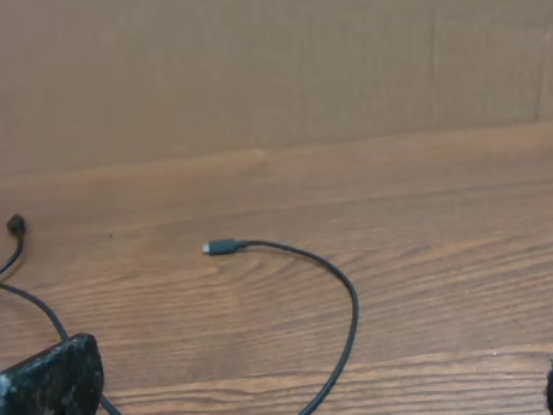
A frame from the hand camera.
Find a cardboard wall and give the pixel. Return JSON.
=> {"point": [300, 43]}
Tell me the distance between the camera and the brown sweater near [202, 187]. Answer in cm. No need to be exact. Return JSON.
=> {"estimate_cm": null}
